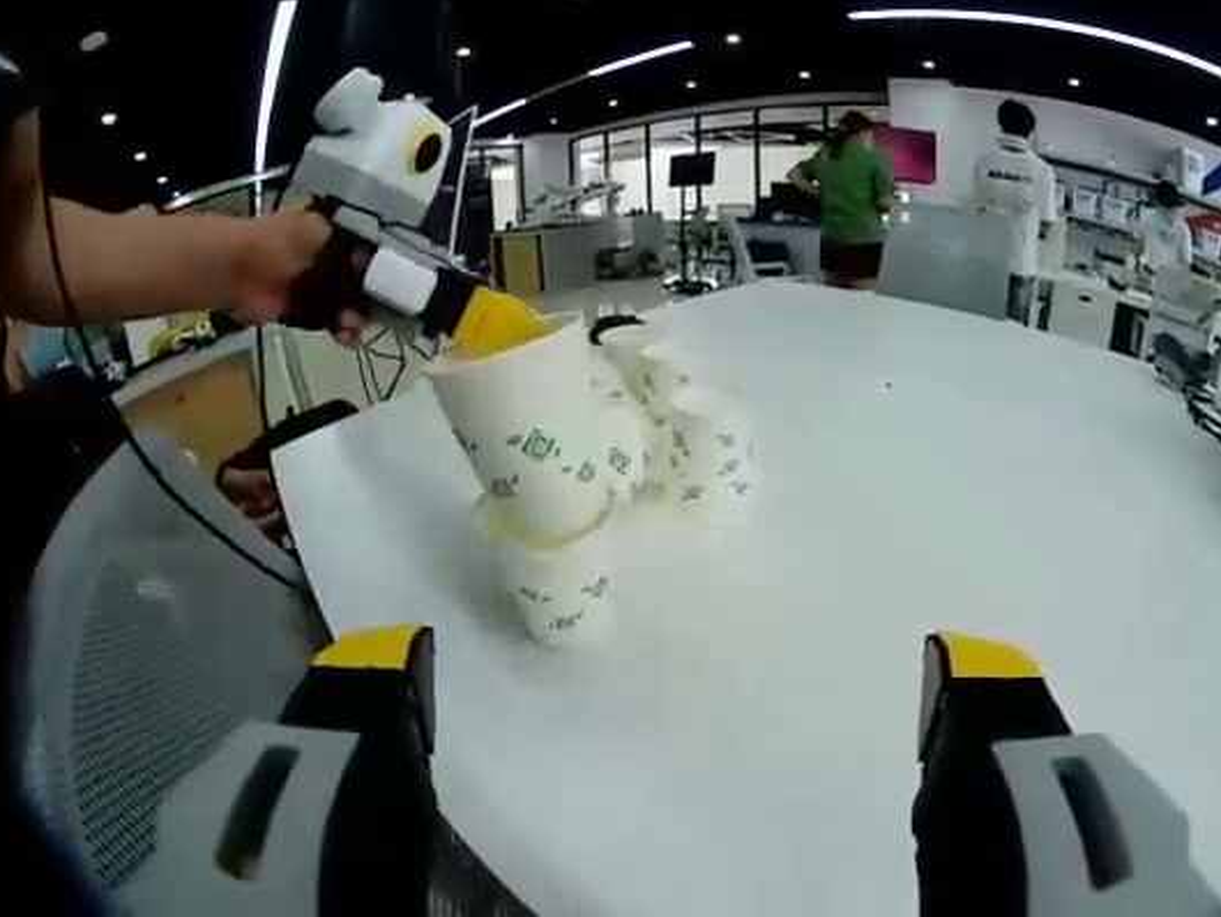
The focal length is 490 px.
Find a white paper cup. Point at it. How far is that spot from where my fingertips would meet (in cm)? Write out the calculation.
Where the fingertips would meet: pixel (715, 599), depth ≈ 12.8 cm
White paper cup: pixel (710, 443), depth ≈ 32.2 cm
Forward = object depth - fingertip depth = 32.2 - 12.8 = 19.4 cm
Right of the fingertips ≈ 1.2 cm
Down from the fingertips ≈ -2.8 cm
Total distance = sqrt(forward^2 + right^2 + down^2) = sqrt(19.4^2 + 1.2^2 + (-2.8)^2) = 19.6 cm
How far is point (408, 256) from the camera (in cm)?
18.8
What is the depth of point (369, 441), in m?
0.464
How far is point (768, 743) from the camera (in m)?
0.179
